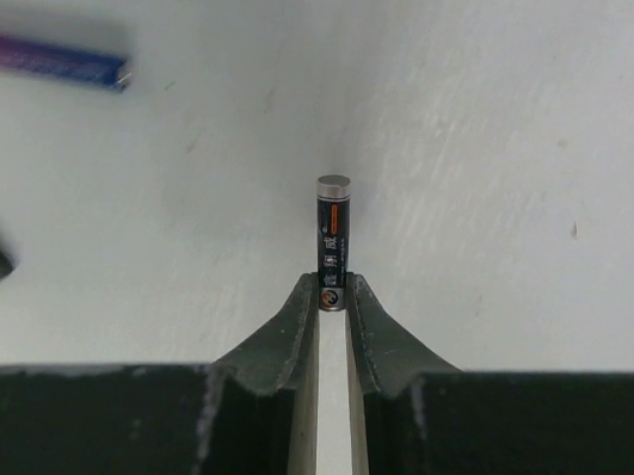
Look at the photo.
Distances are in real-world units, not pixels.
Quick check: how far is the spot at pixel [23, 186] from the spot at pixel [463, 247]? -> approx. 5.9 in
Tell me the distance from the camera to the spot at pixel [463, 247]. -> approx. 6.4 in
Please report the distance between the lens and the spot at pixel [420, 66]. -> approx. 5.4 in
Which lies at the greater depth: the spot at pixel [584, 150] or the spot at pixel [301, 343]? -> the spot at pixel [584, 150]
How far back from the lens is the spot at pixel [564, 183]? -> approx. 6.0 in
How far back from the lens is the spot at pixel [519, 209]? -> approx. 6.2 in
